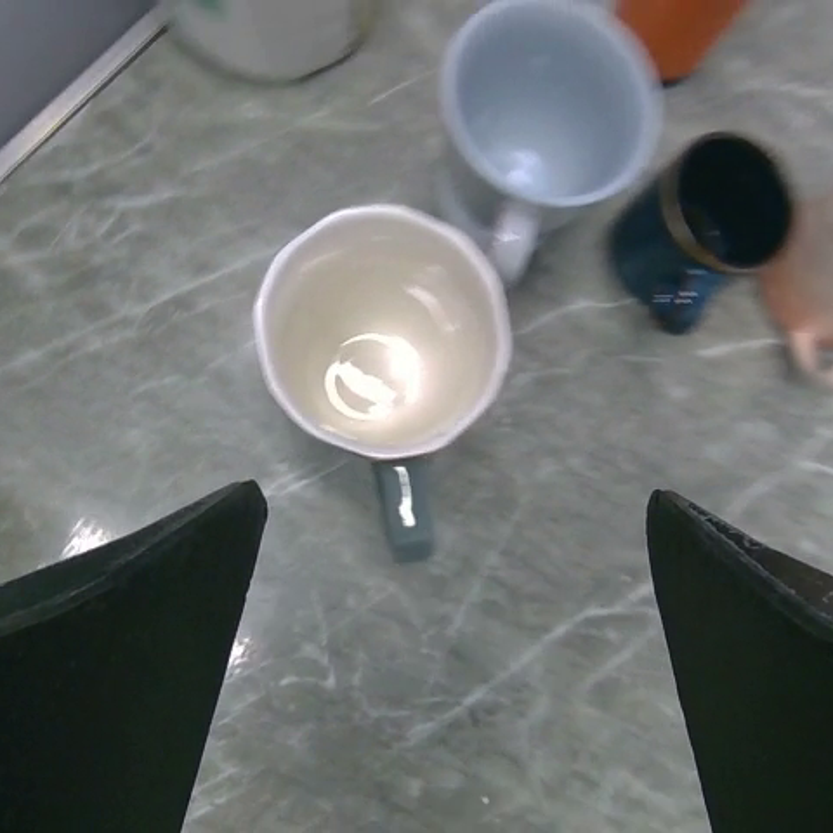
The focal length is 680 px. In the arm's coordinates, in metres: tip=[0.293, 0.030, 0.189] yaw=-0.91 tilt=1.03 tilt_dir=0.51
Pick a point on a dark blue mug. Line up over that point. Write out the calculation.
Dark blue mug: pixel (712, 217)
Going straight down, the gripper lands at: (407, 504)
Gap right in the image ~ 0.160 m
Gap up in the image ~ 0.147 m
Image right, in the arm's axes = (cos(yaw), sin(yaw)) = (cos(-0.91), sin(-0.91)) = (0.614, -0.790)
Image up, in the arm's axes = (-sin(yaw), cos(yaw)) = (0.790, 0.614)
Move = gap right * image right + gap up * image up = 0.160 * (0.614, -0.790) + 0.147 * (0.790, 0.614) = (0.214, -0.036) m
New position = tip + move = (0.293, 0.030) + (0.214, -0.036) = (0.507, -0.006) m
Length of the move = sqrt(0.214**2 + (-0.036)**2) = 0.217 m
Lined up to begin with (within 0.02 m)? 0.217 >= 0.02, so no
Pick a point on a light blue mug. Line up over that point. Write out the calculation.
Light blue mug: pixel (549, 91)
Going straight down, the gripper lands at: (407, 504)
Gap right in the image ~ 0.054 m
Gap up in the image ~ 0.166 m
Image right, in the arm's axes = (cos(yaw), sin(yaw)) = (cos(-0.91), sin(-0.91)) = (0.614, -0.790)
Image up, in the arm's axes = (-sin(yaw), cos(yaw)) = (0.790, 0.614)
Move = gap right * image right + gap up * image up = 0.054 * (0.614, -0.790) + 0.166 * (0.790, 0.614) = (0.164, 0.059) m
New position = tip + move = (0.293, 0.030) + (0.164, 0.059) = (0.457, 0.089) m
Length of the move = sqrt(0.164**2 + 0.059**2) = 0.174 m
Lined up to begin with (within 0.02 m)? 0.174 >= 0.02, so no
